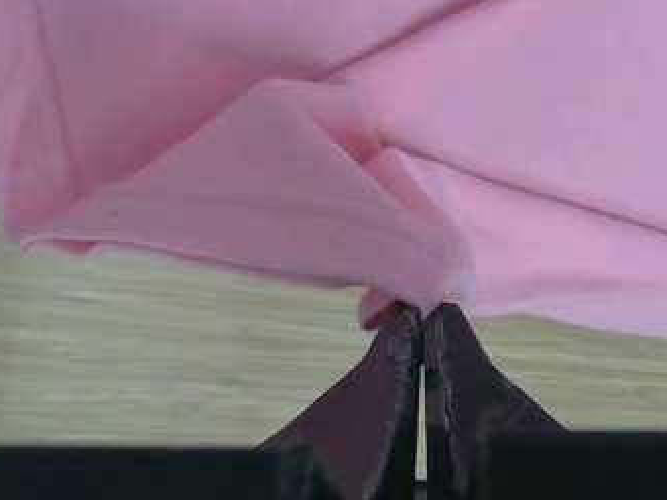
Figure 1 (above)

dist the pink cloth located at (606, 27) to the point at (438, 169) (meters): 0.088
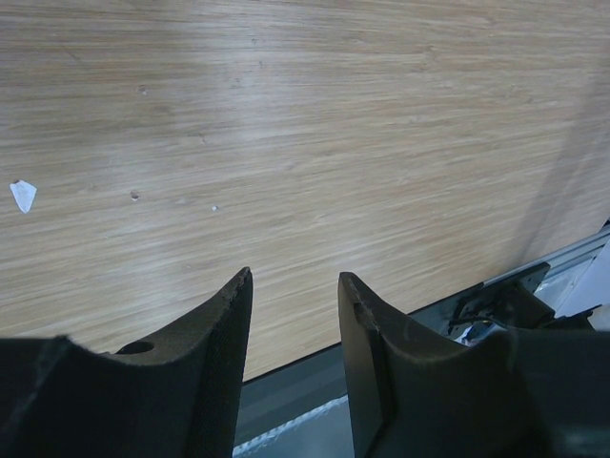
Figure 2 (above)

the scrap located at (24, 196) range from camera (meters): 0.167
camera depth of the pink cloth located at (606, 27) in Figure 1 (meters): 0.300
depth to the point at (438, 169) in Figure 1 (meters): 0.300
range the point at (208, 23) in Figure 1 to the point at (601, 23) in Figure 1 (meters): 0.150
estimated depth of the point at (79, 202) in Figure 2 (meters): 0.181
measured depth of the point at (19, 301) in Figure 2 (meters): 0.194
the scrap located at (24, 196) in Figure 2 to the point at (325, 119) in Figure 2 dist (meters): 0.159
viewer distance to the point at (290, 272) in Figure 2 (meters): 0.290
